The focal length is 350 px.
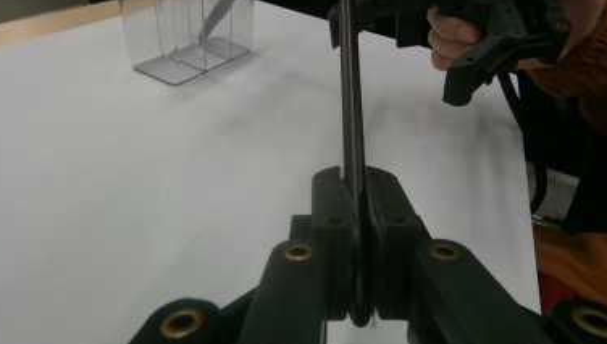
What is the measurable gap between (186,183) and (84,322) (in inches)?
3.99

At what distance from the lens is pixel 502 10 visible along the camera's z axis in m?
0.194

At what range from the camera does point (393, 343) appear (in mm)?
176

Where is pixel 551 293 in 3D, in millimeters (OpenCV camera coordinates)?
(196, 96, 266)

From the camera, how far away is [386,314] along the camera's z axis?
0.079 meters

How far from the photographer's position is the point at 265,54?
0.422 metres

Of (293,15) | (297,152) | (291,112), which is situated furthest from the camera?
(293,15)

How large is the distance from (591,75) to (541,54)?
15.5 centimetres

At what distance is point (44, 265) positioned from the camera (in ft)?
0.602

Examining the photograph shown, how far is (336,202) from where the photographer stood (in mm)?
89

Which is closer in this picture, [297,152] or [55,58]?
[297,152]

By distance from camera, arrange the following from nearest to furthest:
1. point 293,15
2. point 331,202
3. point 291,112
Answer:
point 331,202, point 291,112, point 293,15

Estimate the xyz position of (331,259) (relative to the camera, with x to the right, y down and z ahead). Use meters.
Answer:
(0.006, 0.020, 0.079)

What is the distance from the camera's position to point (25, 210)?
0.207m

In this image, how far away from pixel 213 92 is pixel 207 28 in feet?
0.204

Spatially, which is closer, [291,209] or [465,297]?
[465,297]

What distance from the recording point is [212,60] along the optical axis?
0.363 meters

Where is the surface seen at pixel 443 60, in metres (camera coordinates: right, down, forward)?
(0.107, -0.086, 0.264)

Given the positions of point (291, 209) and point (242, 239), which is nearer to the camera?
point (242, 239)

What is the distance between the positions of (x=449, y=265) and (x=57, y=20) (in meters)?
0.563

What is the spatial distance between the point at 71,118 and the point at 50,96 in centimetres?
4.0

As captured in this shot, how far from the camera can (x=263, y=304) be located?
0.058 meters

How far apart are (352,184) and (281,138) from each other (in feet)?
0.669
